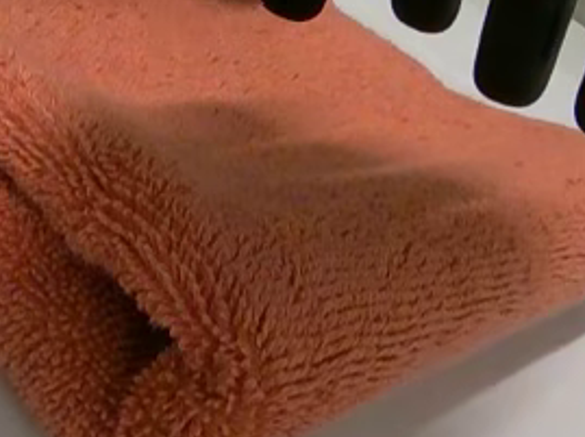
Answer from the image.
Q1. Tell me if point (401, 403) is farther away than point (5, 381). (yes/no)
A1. yes

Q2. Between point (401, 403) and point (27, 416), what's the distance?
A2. about 3.3 in

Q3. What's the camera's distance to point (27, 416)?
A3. about 5.5 in

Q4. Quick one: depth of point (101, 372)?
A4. about 5.4 in

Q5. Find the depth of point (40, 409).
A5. about 5.4 in

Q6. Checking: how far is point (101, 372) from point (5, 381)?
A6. about 0.8 in

